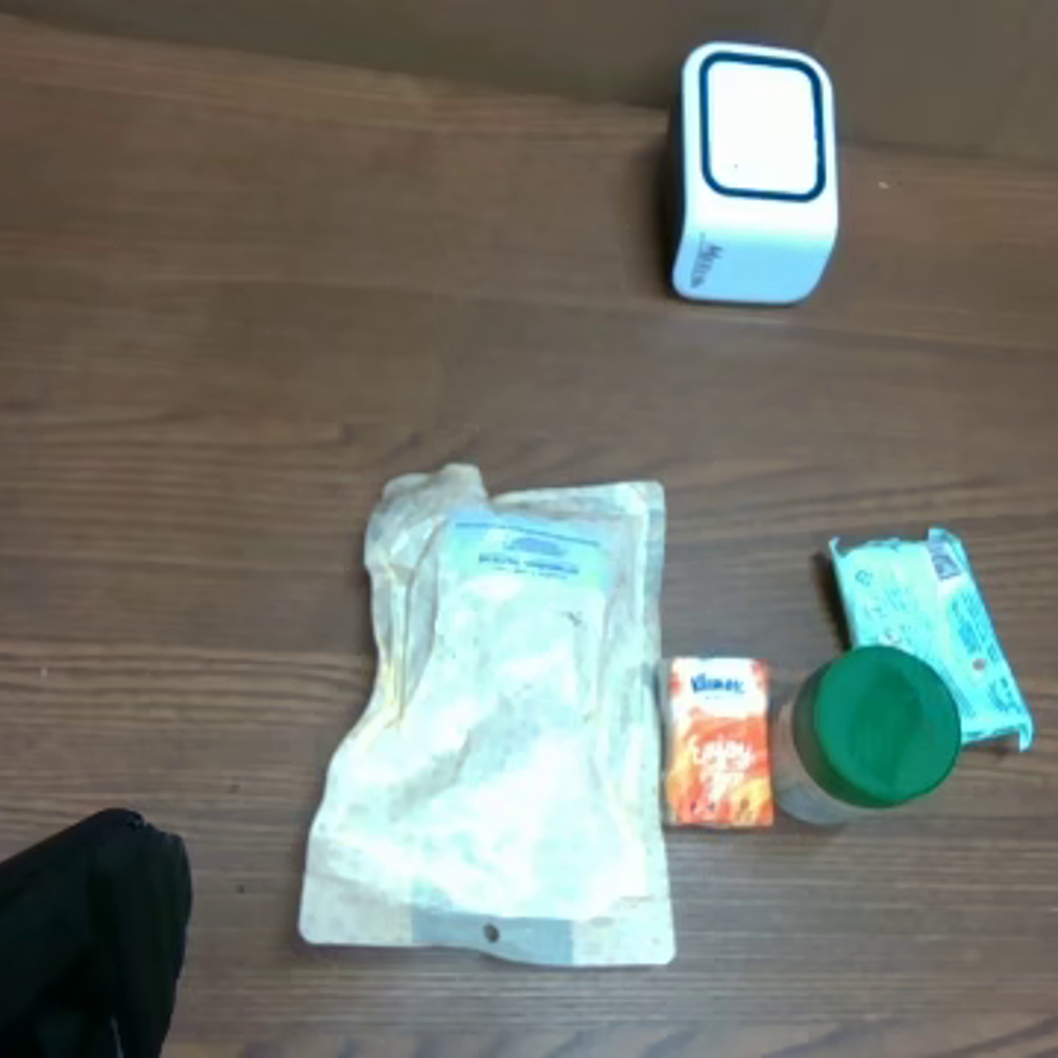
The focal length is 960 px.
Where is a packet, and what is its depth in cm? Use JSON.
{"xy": [715, 686], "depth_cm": 44.1}
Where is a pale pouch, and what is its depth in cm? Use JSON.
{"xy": [486, 847], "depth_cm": 40.3}
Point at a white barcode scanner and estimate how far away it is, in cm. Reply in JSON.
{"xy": [753, 116], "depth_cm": 52.8}
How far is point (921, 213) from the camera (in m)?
0.63
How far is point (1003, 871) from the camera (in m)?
0.47
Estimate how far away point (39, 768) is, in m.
0.40
